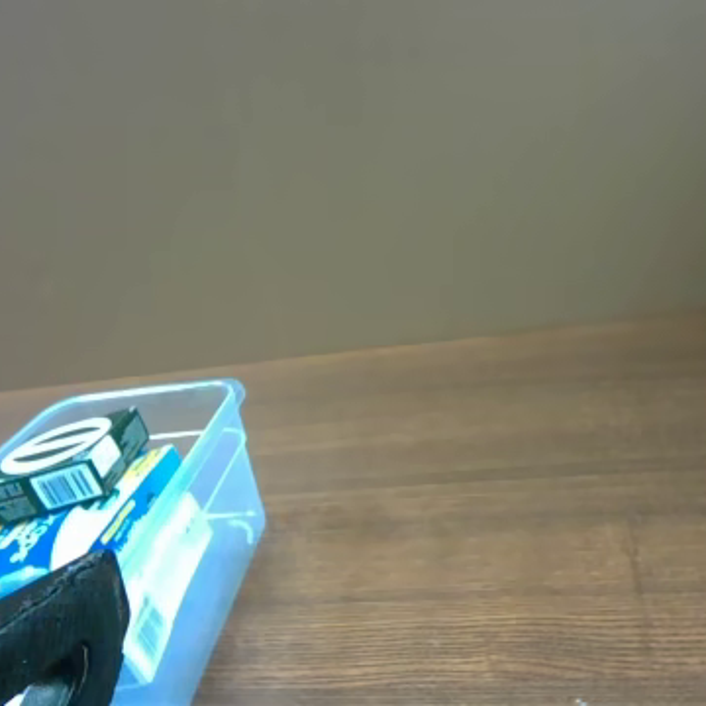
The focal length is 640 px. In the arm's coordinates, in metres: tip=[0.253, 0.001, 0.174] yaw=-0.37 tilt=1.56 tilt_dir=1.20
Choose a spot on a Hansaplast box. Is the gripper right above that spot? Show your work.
Hansaplast box: pixel (63, 469)
Spot straight below the gripper: below the picture
Offset right in the picture ~ -0.210 m
Offset up in the picture ~ 0.191 m
Picture right, in the arm's axes = (cos(yaw), sin(yaw)) = (cos(-0.37), sin(-0.37)) = (0.932, -0.362)
Picture up, in the arm's axes = (-sin(yaw), cos(yaw)) = (0.362, 0.932)
Move = offset right * picture right + offset up * picture up = -0.210 * (0.932, -0.362) + 0.191 * (0.362, 0.932) = (-0.127, 0.254) m
New position = tip + move = (0.253, 0.001) + (-0.127, 0.254) = (0.126, 0.255) m
Distance to move = sqrt((-0.127)**2 + 0.254**2) = 0.284 m
Lined up (within 0.02 m)? 0.284 >= 0.02, so no
